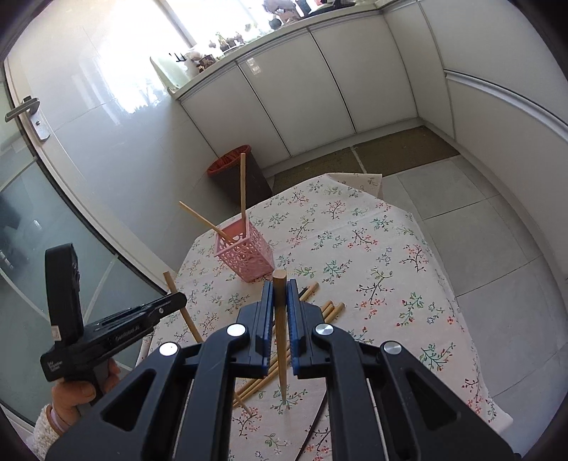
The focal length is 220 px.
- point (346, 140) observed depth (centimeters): 111.7
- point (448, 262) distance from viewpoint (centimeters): 48.3
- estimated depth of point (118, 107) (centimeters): 59.7
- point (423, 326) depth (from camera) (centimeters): 22.0
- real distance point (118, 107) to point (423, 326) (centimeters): 113.0
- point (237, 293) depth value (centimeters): 42.6
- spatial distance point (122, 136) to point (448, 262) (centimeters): 119.4
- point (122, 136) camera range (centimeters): 62.2
